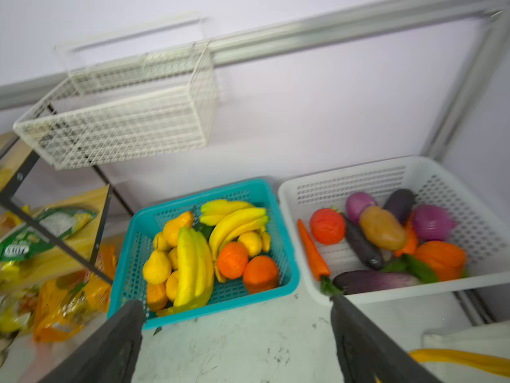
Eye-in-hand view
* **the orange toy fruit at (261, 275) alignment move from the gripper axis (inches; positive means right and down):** [+2, +10]
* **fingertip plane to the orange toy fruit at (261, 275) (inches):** 9
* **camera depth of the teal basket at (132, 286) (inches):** 18
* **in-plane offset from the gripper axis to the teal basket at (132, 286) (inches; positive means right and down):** [-8, +12]
